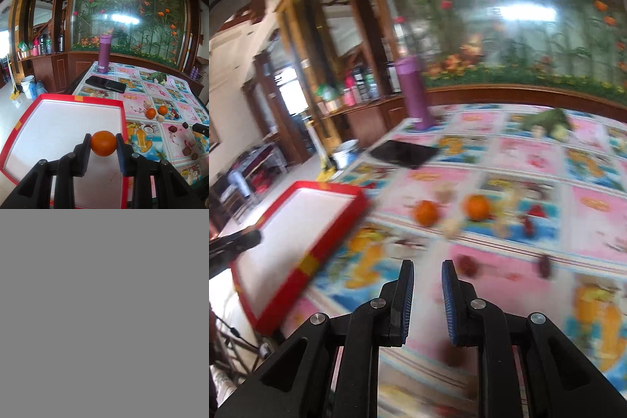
[request] So how far away from us is the point at (x=550, y=155) in this picture, in cm?
[reply] 30.7 cm.
[request] So how far away from us is the tray near (x=311, y=258) in this picture, in cm?
[reply] 21.9 cm.
[request] So how far away from us is the point at (x=440, y=384) in this picture, in cm?
[reply] 11.5 cm.
[request] So how far away from us is the point at (x=288, y=88) in this picture, in cm?
[reply] 278.5 cm.
[request] So how far away from us is the point at (x=431, y=261) in this picture, in cm?
[reply] 21.7 cm.
[request] So how far away from us is the point at (x=446, y=114) in this picture, in cm?
[reply] 58.0 cm.
